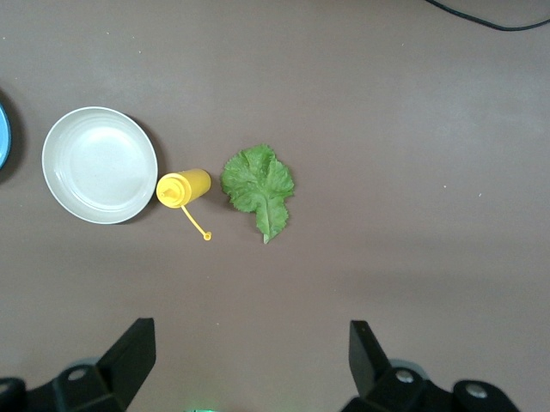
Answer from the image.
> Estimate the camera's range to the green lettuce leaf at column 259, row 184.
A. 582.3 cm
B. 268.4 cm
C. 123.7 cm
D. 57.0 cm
D.
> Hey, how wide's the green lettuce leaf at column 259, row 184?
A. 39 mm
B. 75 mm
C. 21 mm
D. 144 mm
D.
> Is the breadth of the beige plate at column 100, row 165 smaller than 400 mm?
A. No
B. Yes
B.
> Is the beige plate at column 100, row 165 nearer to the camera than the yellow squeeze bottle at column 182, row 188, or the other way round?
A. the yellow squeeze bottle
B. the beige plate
A.
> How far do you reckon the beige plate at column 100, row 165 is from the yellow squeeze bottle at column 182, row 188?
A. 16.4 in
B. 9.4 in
B.
